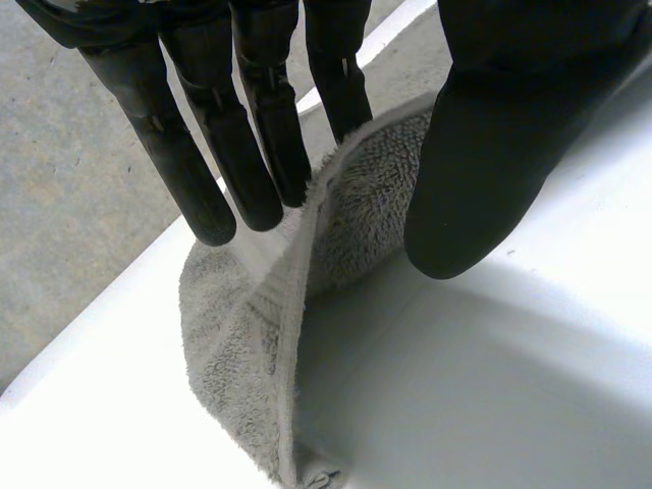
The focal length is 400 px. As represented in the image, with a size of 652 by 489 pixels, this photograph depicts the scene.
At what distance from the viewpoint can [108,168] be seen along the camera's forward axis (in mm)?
580

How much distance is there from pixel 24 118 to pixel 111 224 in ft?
0.56

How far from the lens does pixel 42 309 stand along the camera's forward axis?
57.4 centimetres

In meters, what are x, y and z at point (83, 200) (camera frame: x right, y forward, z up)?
(-0.352, 0.573, 0.069)

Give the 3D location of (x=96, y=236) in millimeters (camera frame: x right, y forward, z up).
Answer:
(-342, 589, 16)

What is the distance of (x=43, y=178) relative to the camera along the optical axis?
1.790 ft

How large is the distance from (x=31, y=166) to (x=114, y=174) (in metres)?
0.10

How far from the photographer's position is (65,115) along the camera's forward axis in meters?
0.54

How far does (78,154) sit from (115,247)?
0.14 m

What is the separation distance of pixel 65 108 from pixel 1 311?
295 mm

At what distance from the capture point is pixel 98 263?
1.957 feet

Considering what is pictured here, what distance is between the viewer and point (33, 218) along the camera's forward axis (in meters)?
0.55

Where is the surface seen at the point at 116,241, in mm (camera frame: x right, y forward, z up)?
(-319, 603, 9)

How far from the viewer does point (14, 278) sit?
55.2 centimetres

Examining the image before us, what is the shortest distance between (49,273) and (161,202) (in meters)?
0.18

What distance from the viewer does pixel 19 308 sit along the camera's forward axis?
1.840 feet

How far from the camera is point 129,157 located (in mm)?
590

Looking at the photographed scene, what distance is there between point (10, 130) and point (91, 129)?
0.302 ft
